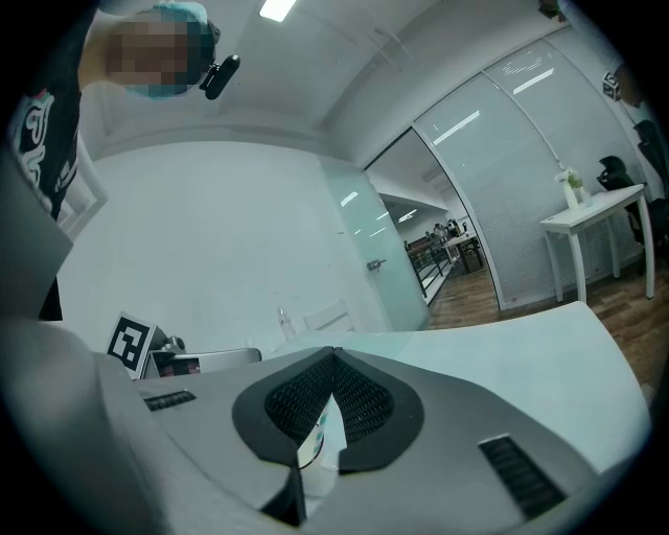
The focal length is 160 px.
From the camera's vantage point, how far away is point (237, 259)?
883 mm

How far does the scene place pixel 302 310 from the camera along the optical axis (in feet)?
3.345

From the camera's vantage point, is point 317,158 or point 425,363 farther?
point 317,158

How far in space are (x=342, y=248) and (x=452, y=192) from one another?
128.24 inches

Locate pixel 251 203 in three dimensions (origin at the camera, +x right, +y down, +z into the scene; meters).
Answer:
(-0.617, -0.466, 1.035)

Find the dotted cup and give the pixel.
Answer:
(317, 445)

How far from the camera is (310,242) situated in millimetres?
1225

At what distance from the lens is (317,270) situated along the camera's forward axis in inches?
46.54

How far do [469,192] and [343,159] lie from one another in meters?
1.833

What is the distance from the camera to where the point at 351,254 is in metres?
1.442

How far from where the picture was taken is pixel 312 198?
1382 millimetres

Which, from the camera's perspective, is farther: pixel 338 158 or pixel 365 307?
pixel 338 158

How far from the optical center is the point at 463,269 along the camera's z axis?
322.9 centimetres

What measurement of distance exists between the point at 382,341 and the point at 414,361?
0.170m

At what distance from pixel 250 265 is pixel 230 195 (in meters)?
0.550

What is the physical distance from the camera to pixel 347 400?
84 mm

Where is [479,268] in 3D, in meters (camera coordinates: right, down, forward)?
(3.067, 0.030, 2.695)

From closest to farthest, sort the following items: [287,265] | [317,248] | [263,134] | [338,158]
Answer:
[287,265]
[317,248]
[263,134]
[338,158]
